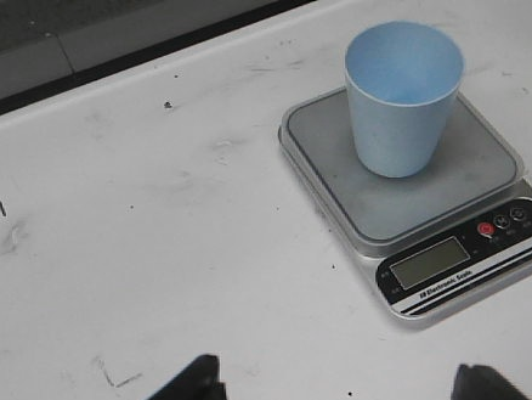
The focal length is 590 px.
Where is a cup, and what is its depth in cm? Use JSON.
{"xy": [403, 66], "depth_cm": 40.5}
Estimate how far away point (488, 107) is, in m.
0.519
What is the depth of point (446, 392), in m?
0.384
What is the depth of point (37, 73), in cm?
50.6
